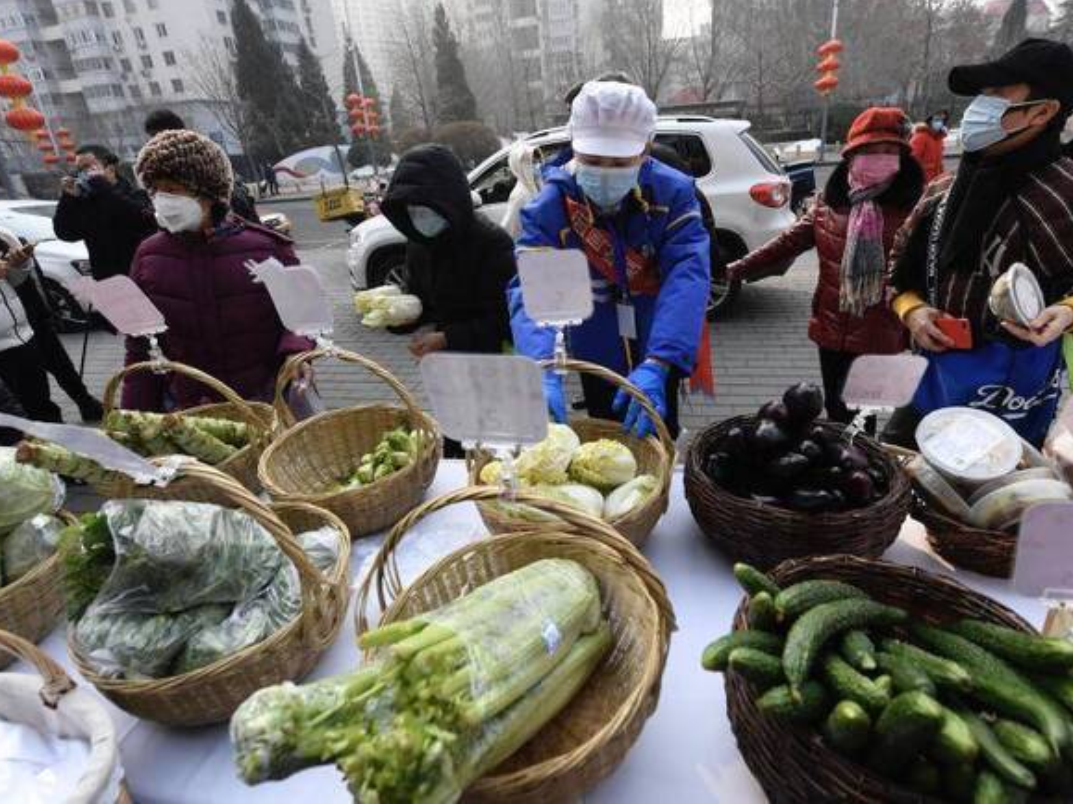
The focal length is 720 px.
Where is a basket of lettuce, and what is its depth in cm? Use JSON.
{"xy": [201, 597], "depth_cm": 107.9}
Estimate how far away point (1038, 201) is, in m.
1.500
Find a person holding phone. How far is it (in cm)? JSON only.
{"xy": [1003, 236], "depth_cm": 154.6}
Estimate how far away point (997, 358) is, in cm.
158.4
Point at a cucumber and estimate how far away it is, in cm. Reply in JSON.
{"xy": [997, 684], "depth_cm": 86.5}
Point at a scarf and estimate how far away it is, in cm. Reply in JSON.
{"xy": [866, 232], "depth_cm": 227.5}
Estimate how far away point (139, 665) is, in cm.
101.7
